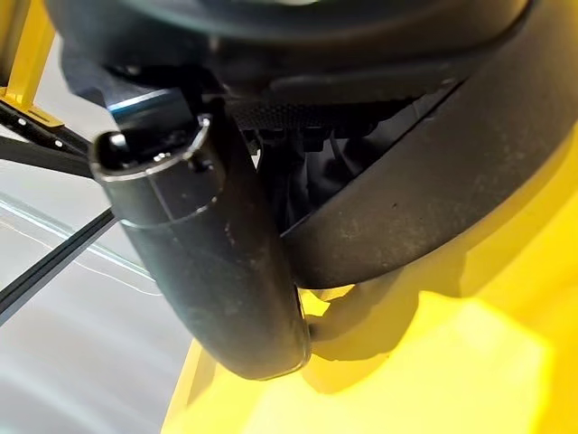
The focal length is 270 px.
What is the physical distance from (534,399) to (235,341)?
0.258 ft

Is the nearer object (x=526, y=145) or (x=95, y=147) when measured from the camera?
(x=95, y=147)

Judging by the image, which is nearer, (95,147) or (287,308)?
(95,147)

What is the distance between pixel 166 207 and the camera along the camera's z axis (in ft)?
0.158

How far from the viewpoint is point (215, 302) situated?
2.42 inches

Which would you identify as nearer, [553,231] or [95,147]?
[95,147]

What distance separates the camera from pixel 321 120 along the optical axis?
7.3 cm

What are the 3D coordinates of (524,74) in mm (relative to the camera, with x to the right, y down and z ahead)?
(64, -41, 74)

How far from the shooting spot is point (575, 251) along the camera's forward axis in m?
0.081

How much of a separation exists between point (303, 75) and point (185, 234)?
0.036 metres

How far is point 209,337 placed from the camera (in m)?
0.069

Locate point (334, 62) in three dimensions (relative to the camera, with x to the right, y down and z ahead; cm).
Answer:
(0.8, -2.8, 4.7)

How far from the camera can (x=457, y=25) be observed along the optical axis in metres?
0.045

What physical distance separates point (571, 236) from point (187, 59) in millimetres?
115

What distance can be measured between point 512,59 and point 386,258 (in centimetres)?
6.3

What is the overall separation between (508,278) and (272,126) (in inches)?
3.51

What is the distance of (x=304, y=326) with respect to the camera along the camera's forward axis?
0.268 ft

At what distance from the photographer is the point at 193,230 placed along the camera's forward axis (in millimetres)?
51

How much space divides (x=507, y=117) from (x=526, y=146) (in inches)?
0.50

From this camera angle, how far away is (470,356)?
8.5cm

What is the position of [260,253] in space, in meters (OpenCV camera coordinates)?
(-0.006, 0.006, 0.060)
